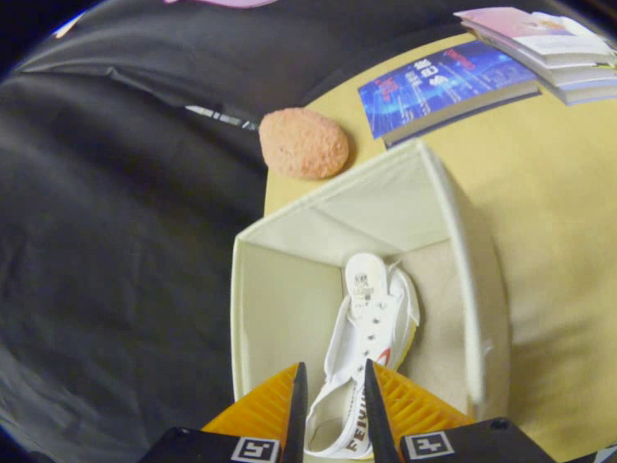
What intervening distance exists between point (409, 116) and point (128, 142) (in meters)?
0.580

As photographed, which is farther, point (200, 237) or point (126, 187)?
point (200, 237)

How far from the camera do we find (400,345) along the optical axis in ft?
0.708

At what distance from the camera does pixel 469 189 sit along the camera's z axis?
26.5 cm

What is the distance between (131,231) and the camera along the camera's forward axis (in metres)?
0.466

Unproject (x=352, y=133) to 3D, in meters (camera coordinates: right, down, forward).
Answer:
(0.073, -0.202, 0.449)

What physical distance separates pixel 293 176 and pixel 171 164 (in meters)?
0.347

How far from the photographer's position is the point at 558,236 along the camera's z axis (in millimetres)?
175

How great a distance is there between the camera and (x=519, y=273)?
7.74 inches

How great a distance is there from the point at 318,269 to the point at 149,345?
0.408 meters

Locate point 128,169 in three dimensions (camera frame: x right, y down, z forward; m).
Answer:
(-0.397, -0.171, 0.484)

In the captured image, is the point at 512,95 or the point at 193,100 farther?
the point at 193,100

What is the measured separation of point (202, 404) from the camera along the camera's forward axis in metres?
0.435

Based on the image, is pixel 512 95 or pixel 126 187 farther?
pixel 126 187

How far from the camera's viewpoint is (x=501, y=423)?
5.0 cm

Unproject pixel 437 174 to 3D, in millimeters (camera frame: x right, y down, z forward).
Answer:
(60, -33, 116)

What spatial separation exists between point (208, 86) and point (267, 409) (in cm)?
77.1

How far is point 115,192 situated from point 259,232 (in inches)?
17.30

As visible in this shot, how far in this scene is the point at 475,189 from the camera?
258 mm

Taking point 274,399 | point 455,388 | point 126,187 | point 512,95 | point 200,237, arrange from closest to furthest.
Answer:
point 274,399
point 455,388
point 512,95
point 126,187
point 200,237

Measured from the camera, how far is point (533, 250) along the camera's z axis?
0.631ft

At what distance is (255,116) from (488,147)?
2.103ft

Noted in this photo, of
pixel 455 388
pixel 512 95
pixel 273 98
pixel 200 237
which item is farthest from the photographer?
pixel 273 98
